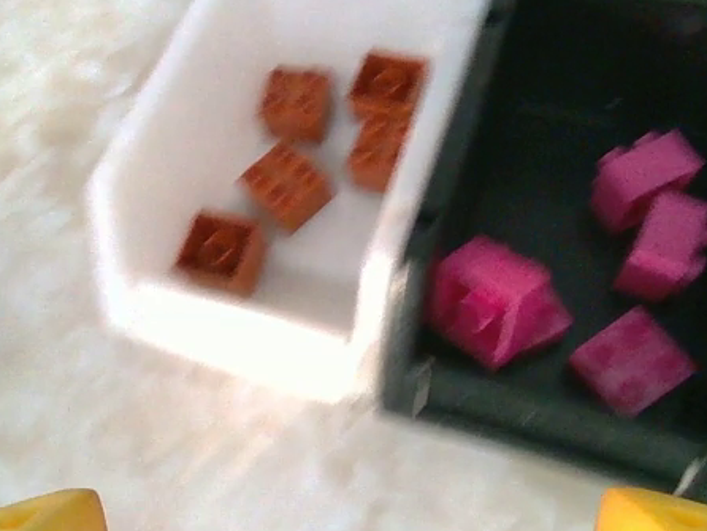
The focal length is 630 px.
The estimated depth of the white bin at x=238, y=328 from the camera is 24.0 cm.
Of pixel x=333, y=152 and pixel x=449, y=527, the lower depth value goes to pixel x=449, y=527.
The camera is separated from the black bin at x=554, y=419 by 20.9 cm.
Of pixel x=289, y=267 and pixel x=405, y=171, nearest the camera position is pixel x=405, y=171.
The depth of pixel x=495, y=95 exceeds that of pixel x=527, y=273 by 3.2 cm.
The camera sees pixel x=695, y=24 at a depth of 23.8 cm.
